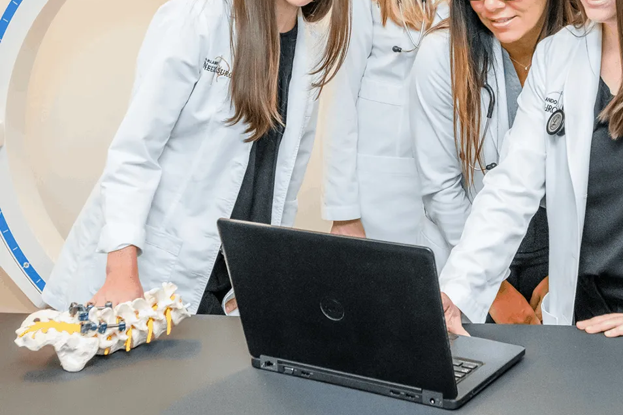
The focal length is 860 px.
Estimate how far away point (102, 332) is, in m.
1.25
